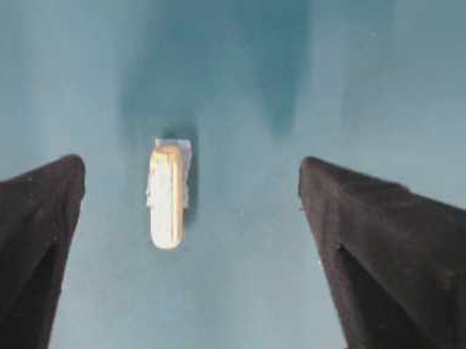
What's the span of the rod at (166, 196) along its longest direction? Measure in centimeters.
2.3 centimeters
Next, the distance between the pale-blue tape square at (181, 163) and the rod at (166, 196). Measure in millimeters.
8 millimeters
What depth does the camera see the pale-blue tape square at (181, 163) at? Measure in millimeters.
156 millimeters
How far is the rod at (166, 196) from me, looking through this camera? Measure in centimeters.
15.8 centimeters
